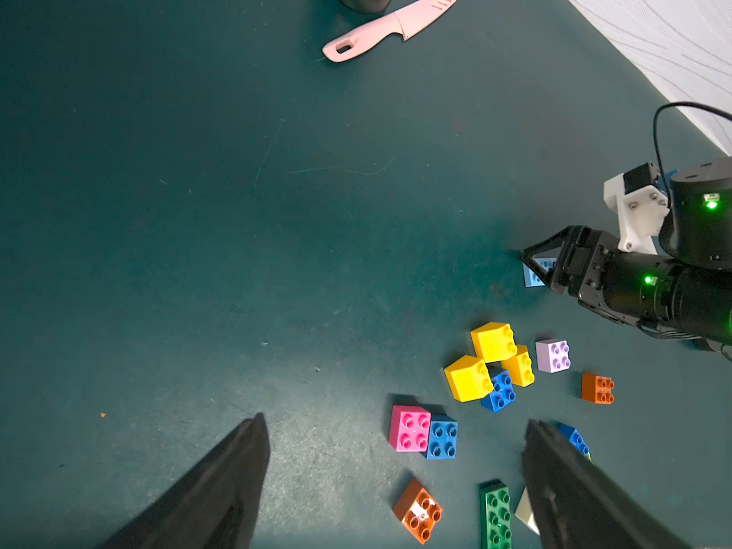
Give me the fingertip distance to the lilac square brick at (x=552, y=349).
About 32.3 cm.
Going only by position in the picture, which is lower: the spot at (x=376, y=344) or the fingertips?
The fingertips.
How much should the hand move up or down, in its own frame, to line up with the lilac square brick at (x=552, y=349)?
Down: 15.4 cm.
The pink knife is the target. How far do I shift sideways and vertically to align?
Right: 1.3 cm, up: 16.3 cm.
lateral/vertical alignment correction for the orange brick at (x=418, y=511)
Right: 1.9 cm, down: 21.6 cm.
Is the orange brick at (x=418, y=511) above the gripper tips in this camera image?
No.
